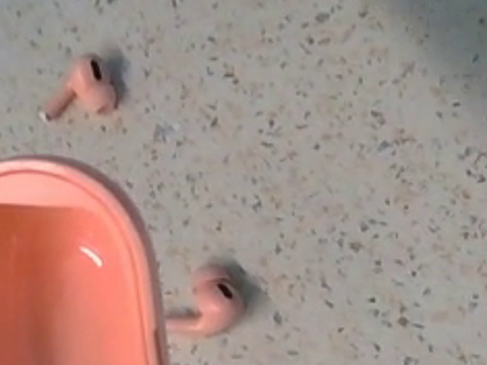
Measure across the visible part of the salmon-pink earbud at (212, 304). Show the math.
Actual size ≈ 2.3 cm
Edges: (193, 335), (229, 277)
Apparent size = sqrt((229 - 193)^2 + (335 - 277)^2) = 68 px
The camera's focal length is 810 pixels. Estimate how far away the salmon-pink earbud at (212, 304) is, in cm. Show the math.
Depth = focal length * actual size / apparent size = 810 * 2.3 / 68 = 27.4 cm
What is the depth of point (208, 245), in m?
0.288
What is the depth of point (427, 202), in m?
0.267
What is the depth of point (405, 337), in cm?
25.9
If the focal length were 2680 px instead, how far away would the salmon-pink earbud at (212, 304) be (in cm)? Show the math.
Depth = focal length * actual size / apparent size = 2680 * 2.3 / 68 = 90.6 cm
